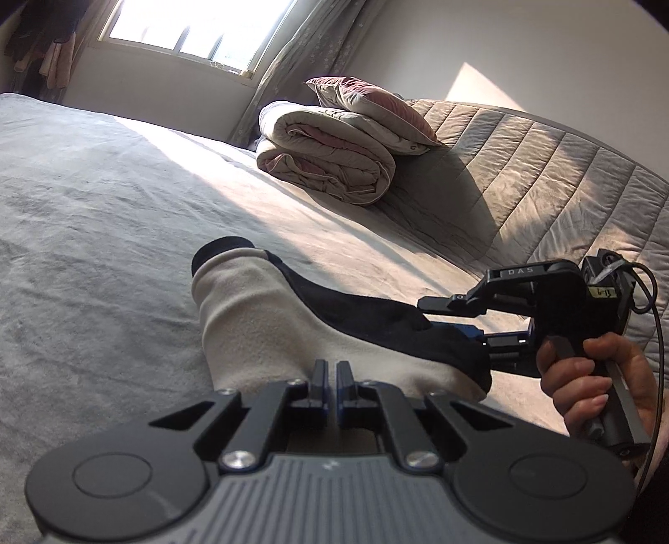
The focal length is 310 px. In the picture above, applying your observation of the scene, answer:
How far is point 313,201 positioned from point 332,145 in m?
0.304

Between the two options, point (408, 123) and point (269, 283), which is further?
point (408, 123)

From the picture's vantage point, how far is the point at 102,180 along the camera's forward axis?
357 mm

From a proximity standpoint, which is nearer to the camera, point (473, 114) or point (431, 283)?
point (431, 283)

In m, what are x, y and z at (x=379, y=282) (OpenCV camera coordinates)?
(0.078, -0.018, 0.490)

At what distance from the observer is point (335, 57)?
200.8 cm

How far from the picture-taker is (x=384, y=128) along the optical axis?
3.455ft

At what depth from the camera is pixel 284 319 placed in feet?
0.547

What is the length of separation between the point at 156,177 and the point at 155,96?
2056mm

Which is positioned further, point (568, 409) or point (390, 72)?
point (390, 72)

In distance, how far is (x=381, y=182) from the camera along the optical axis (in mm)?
1114

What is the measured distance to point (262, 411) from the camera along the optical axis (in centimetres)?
8.1

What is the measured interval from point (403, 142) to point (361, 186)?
10.63 inches

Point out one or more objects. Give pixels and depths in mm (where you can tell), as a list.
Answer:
- rolled duvet (326, 163): 1041 mm
- quilted headboard (543, 184): 753 mm
- pillow (368, 109): 982 mm
- window (188, 29)
- grey bed (96, 234): 242 mm

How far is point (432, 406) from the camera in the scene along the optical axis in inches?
3.33

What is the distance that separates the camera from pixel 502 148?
2.953ft

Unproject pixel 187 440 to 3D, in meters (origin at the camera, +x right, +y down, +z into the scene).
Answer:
(-0.034, 0.034, 0.063)

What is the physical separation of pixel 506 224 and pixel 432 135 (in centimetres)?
54.1
